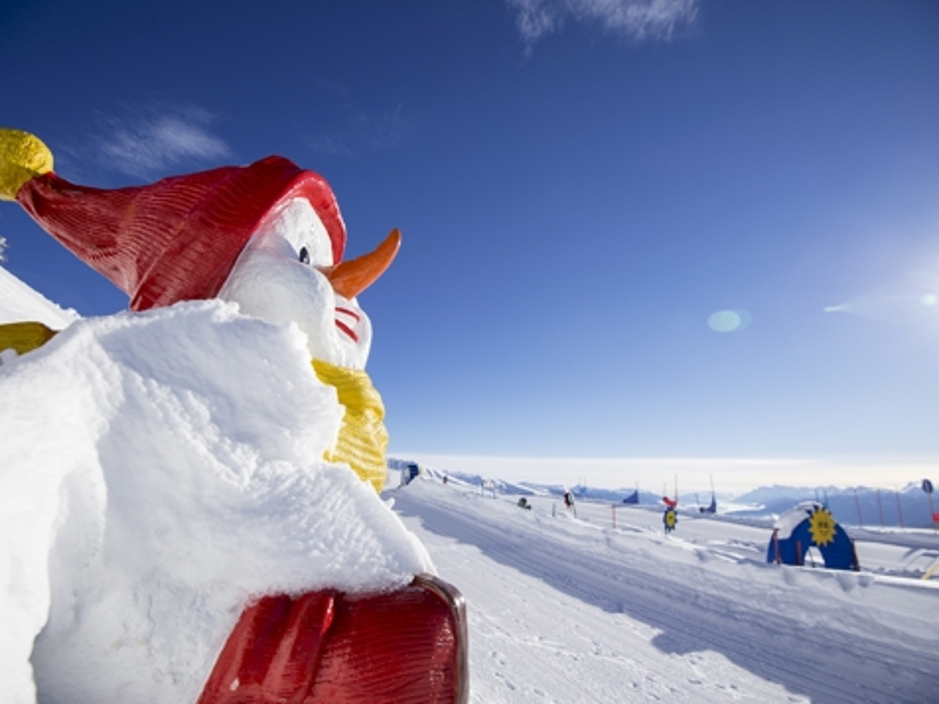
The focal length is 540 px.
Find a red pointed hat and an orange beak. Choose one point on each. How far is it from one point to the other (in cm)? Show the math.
Red pointed hat: at (174, 223), depth ≈ 101.0 cm
Orange beak: at (363, 269), depth ≈ 118.5 cm
Difference in the image plane ≈ 32.3 cm
Depth difference = 118.5 - 101.0 = 17.5 cm
Straight-line distance = √(difference in the image plane² + depth difference²) = √(32.3² + 17.5²) = 36.7 cm
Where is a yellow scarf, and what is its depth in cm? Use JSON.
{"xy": [358, 422], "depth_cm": 105.7}
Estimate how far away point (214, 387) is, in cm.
71.0
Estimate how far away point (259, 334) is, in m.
0.744
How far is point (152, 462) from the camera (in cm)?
64.1
